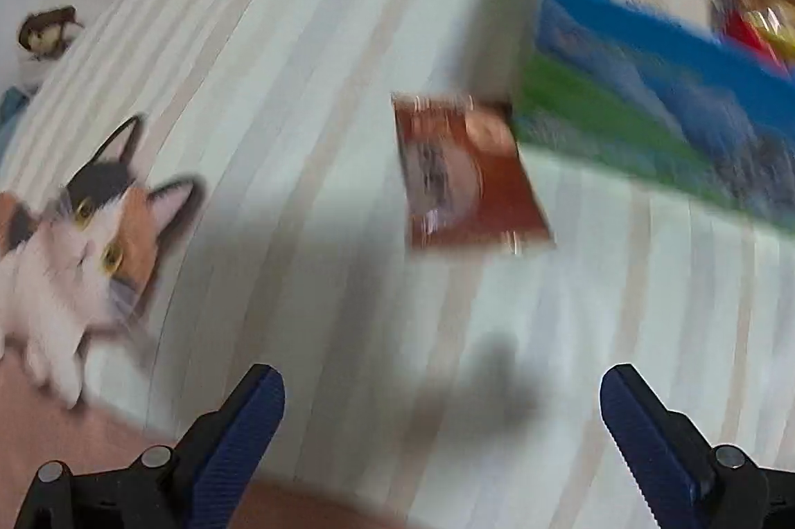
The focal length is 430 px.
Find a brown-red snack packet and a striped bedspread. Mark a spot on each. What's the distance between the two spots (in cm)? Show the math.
Brown-red snack packet: pixel (469, 173), depth ≈ 20.1 cm
Striped bedspread: pixel (313, 69), depth ≈ 20.7 cm
Offset across the image ≈ 10.0 cm
Depth offset = 20.7 − 20.1 = 0.6 cm
Distance = √(offset across the image² + depth offset²) = √(10.0² + 0.6²) = 10.0 cm
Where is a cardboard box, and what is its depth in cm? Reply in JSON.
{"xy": [743, 138], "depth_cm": 15.2}
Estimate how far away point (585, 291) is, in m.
0.194
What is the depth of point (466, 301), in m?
0.189
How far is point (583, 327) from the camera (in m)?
0.190
